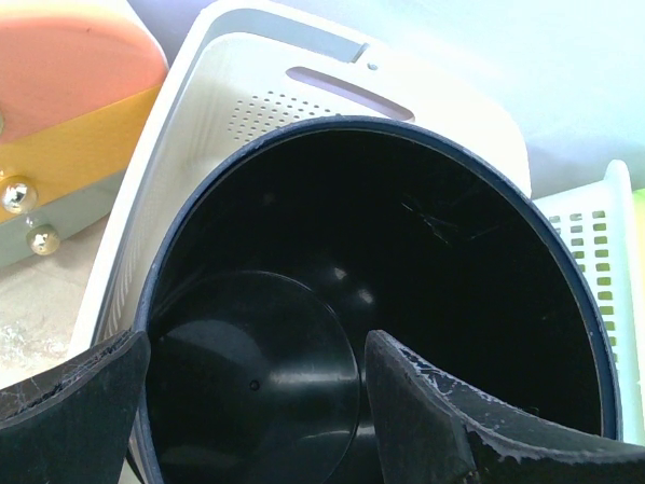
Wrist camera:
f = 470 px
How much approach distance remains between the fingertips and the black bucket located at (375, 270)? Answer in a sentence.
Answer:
Moving straight along its axis, the tool tip reaches the level of the black bucket located at (375, 270) after 151 mm.
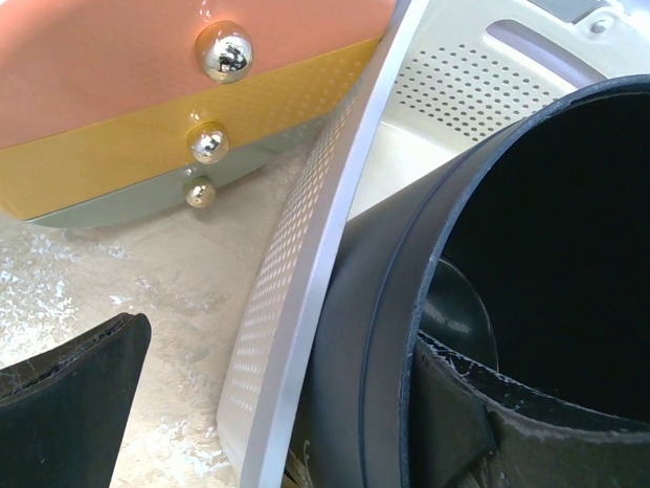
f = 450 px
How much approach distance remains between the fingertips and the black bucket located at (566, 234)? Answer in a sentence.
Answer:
Moving straight along its axis, the tool tip reaches the level of the black bucket located at (566, 234) after 113 mm.
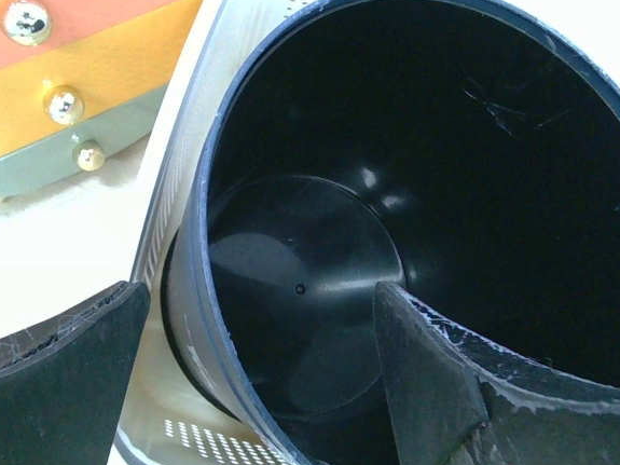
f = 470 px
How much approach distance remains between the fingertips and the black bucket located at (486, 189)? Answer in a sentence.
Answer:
Moving straight along its axis, the tool tip reaches the level of the black bucket located at (486, 189) after 128 mm.
